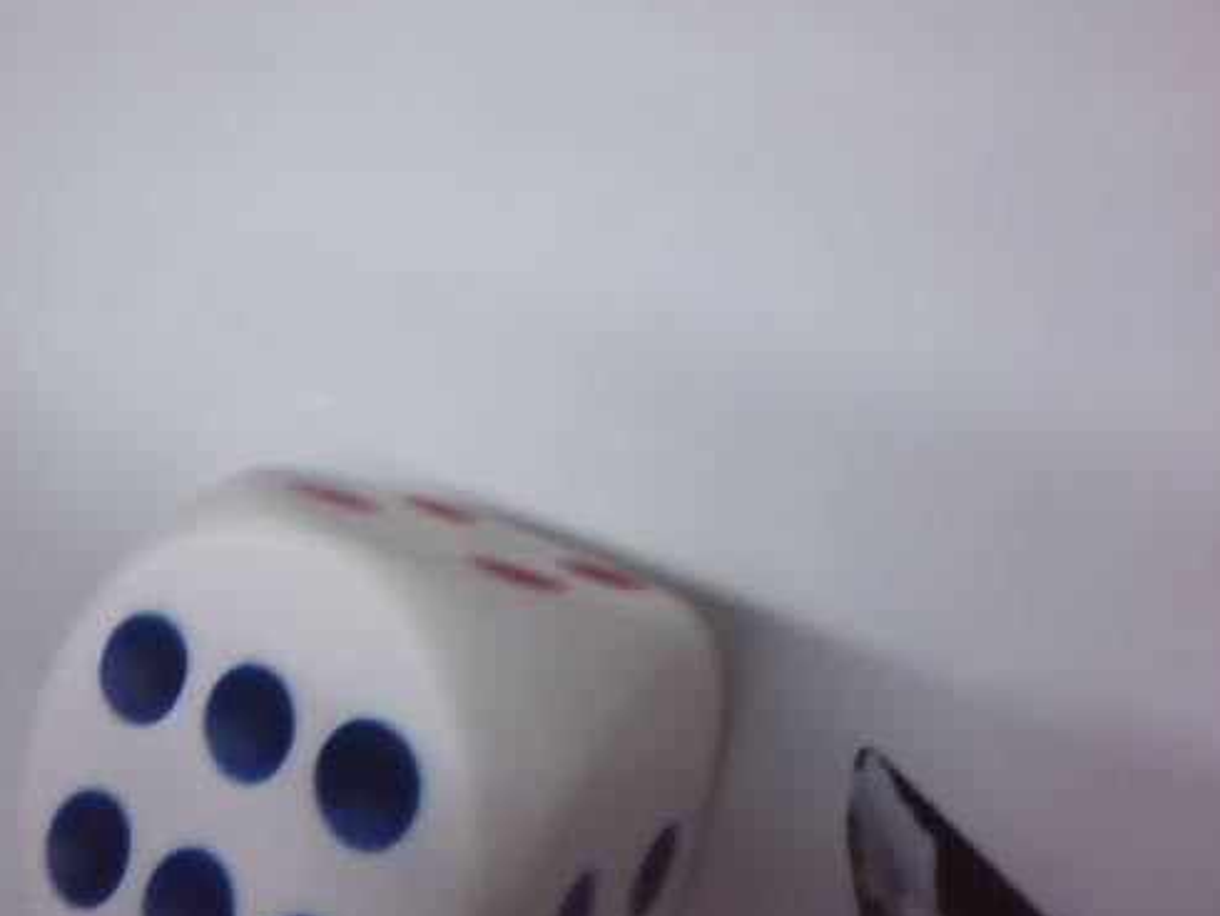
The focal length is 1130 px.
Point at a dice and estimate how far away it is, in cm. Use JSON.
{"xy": [342, 705], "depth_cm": 14.8}
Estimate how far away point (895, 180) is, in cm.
21.7
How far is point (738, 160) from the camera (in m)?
0.233
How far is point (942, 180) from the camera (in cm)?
21.3
